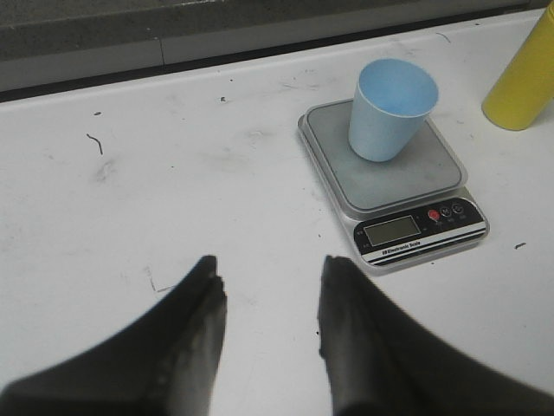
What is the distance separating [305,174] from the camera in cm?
47.5

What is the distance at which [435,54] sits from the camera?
61.3 cm

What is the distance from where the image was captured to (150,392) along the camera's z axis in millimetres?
61

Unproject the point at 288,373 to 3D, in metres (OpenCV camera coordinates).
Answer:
(0.009, 0.156, 0.361)

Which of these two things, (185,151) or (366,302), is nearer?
(366,302)

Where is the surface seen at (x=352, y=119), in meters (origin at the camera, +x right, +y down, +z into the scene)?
(0.074, -0.069, 0.421)

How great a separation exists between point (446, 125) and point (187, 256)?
1.168 feet

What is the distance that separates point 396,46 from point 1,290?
0.56m

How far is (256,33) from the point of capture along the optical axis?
547mm

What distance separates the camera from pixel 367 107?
379 mm

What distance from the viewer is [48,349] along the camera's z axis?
354 mm

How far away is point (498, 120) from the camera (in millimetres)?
538

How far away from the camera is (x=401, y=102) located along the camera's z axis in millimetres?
429

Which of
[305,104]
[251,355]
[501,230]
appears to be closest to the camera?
[251,355]

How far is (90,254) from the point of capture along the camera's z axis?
0.40 metres

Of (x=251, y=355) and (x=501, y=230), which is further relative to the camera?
(x=501, y=230)

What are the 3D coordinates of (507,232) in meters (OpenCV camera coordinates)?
(0.245, 0.047, 0.456)

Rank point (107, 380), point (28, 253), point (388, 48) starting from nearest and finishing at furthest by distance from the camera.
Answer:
point (107, 380)
point (28, 253)
point (388, 48)

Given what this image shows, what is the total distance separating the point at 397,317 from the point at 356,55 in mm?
558

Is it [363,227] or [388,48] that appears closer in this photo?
[363,227]

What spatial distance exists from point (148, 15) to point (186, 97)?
10.1 centimetres

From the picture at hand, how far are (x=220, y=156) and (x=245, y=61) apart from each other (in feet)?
0.54

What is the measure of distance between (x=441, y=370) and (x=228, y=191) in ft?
1.29
